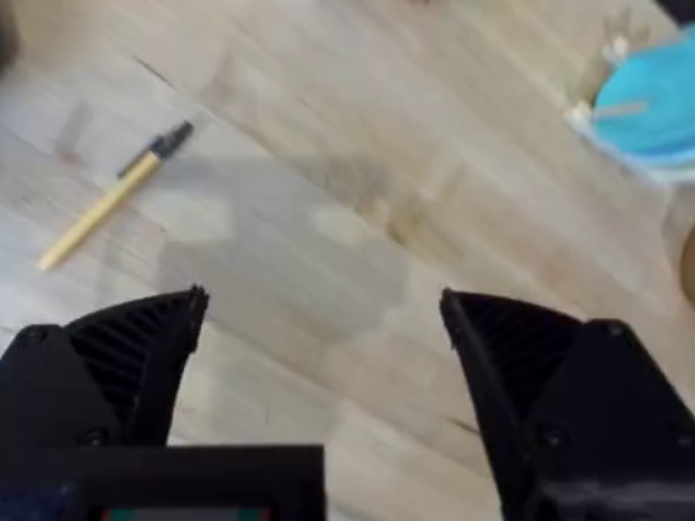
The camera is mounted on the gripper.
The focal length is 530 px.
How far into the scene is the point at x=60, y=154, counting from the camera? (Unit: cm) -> about 36.1 cm
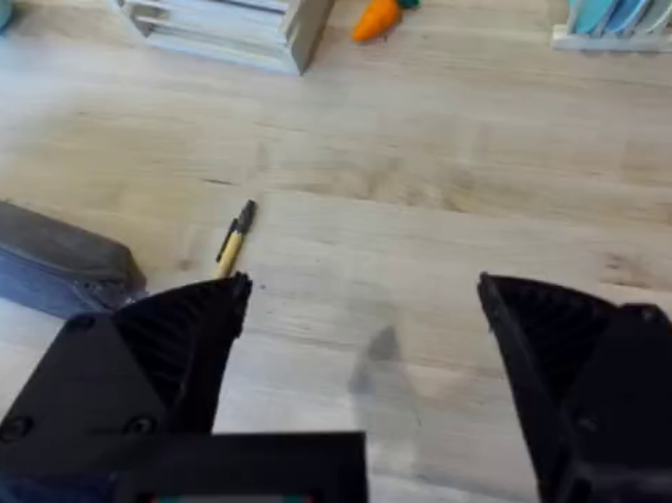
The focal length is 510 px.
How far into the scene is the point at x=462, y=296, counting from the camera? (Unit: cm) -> about 43.5 cm
